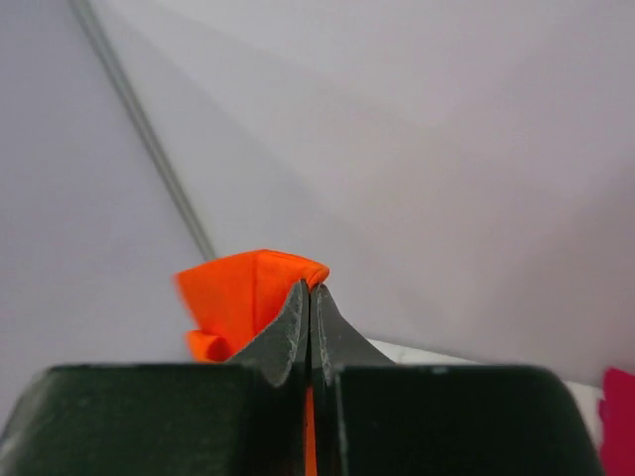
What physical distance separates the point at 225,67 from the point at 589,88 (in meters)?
0.55

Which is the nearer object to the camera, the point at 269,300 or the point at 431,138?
the point at 269,300

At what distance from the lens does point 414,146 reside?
605mm

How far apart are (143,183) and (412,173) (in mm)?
633

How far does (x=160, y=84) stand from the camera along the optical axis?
2.542ft

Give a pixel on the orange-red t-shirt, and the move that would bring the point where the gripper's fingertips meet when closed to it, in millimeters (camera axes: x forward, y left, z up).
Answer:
[238, 293], offset (53, 38, -7)

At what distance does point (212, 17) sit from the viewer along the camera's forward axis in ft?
2.08

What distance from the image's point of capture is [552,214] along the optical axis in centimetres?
56.6

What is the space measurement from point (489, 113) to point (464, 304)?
14.83 inches

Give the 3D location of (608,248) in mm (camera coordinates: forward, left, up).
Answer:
(557, -425, -14)

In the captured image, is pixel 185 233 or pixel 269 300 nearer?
pixel 269 300

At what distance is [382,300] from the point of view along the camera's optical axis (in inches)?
33.50

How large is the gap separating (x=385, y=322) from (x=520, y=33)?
0.62 metres

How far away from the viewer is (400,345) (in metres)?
0.91

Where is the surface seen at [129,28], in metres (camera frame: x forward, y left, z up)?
(0.726, 0.352, 0.399)

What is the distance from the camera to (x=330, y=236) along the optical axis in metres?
0.81

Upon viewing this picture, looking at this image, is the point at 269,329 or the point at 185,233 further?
the point at 185,233

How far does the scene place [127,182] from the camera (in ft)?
2.89
